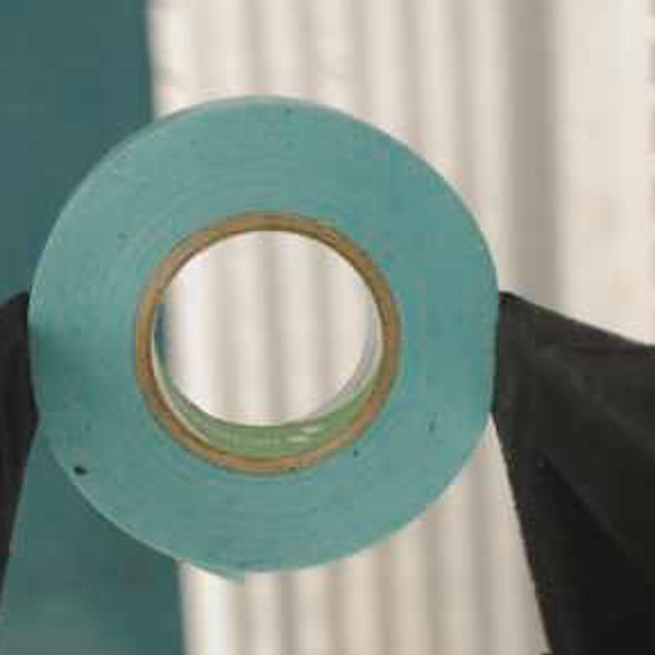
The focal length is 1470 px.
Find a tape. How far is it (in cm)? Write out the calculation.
Position in the image: (227, 495)
Opposite edges: (264, 98), (264, 570)
Size in pixels = 570 − 98 = 472 px
Real size ≈ 5.1 cm
Distance = focal length × real size ÷ size in pixels = 1470 × 5.1 ÷ 472 = 15.9 cm
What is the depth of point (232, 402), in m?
0.342
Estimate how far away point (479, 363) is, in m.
0.155
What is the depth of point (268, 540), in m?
0.161
